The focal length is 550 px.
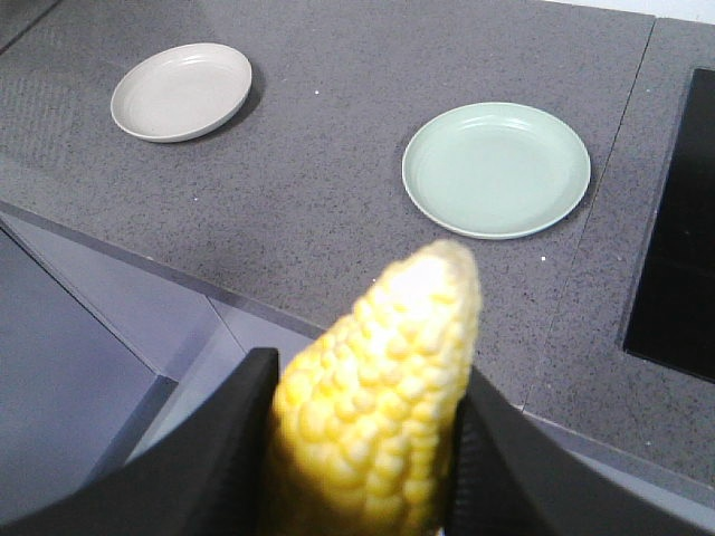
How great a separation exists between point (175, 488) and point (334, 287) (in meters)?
0.498

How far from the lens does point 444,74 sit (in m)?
0.733

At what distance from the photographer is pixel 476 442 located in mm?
86

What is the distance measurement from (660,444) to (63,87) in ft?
2.935

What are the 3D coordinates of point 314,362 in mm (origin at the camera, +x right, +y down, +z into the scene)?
(-8, 21, 102)

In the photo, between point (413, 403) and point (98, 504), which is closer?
point (98, 504)

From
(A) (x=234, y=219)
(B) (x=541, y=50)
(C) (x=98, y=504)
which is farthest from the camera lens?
(B) (x=541, y=50)

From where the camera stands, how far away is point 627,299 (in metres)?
0.509

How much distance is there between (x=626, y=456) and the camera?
439 mm

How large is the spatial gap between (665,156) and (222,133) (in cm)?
52.6

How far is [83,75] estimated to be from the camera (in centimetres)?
86.3

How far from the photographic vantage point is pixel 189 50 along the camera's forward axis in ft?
2.697

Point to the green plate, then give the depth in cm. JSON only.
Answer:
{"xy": [497, 169], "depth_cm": 61.7}

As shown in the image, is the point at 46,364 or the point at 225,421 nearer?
the point at 225,421

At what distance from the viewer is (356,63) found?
776 mm

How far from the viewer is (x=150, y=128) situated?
0.750 m

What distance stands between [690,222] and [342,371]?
553 millimetres

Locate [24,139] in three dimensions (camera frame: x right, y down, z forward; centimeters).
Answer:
(-46.8, -15.8, 79.2)
